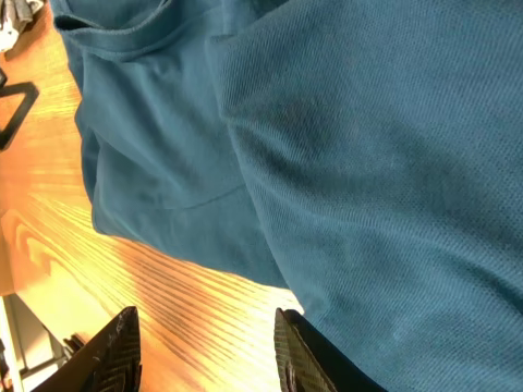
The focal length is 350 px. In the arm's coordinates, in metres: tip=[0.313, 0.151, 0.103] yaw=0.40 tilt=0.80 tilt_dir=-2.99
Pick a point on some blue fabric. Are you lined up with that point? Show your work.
Blue fabric: at (324, 136)
Going straight down, the gripper lands at: (381, 226)
Gap right in the picture ≈ -0.027 m
Gap up in the picture ≈ 0.043 m
Picture right, in the arm's axes = (cos(yaw), sin(yaw)) = (cos(0.40), sin(0.40)) = (0.921, 0.389)
Picture up, in the arm's axes = (-sin(yaw), cos(yaw)) = (-0.389, 0.921)
Move = gap right × picture right + gap up × picture up = -0.027 × (0.921, 0.389) + 0.043 × (-0.389, 0.921) = (-0.042, 0.029) m
Target = tip + move = (0.313, 0.151) + (-0.042, 0.029) = (0.271, 0.180) m
Length of the move = √((-0.042)² + 0.029²) = 0.051 m
Lined up (within 0.02 m)? 0.051 ≥ 0.02, so no
